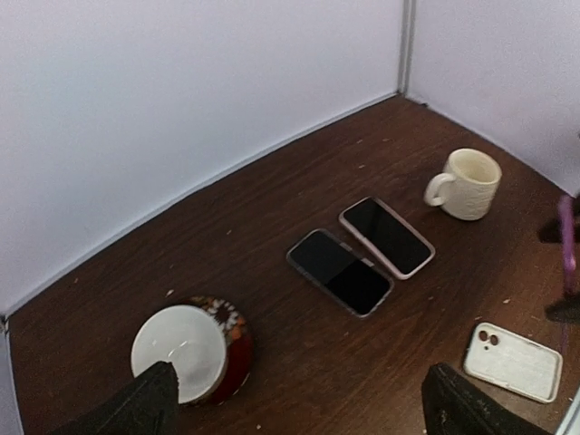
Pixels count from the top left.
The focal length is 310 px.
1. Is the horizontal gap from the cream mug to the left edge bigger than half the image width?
yes
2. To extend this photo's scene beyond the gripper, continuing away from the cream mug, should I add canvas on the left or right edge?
left
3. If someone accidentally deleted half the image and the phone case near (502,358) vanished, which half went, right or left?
right
